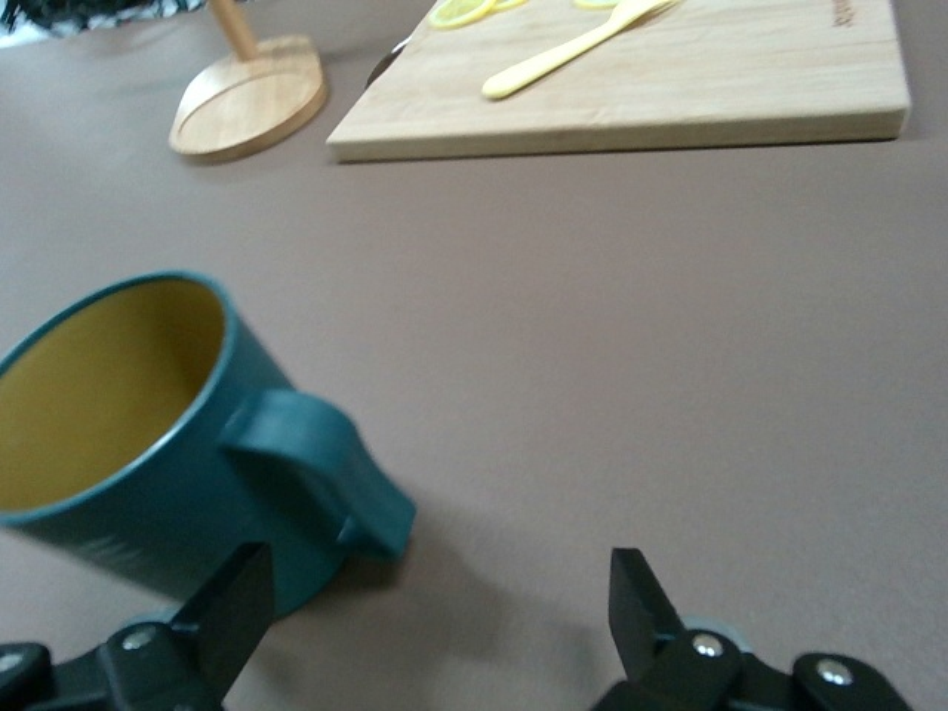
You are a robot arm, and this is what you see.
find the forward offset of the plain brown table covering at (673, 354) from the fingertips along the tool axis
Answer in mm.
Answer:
69 millimeters
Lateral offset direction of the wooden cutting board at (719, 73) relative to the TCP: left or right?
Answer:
right
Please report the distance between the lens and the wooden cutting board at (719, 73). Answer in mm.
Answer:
320 millimeters
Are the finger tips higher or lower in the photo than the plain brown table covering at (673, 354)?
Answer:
lower
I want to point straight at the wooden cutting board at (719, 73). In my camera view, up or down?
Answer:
up
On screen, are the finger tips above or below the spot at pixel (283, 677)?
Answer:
above
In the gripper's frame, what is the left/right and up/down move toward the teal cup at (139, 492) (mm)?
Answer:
65 millimeters left, 36 millimeters up
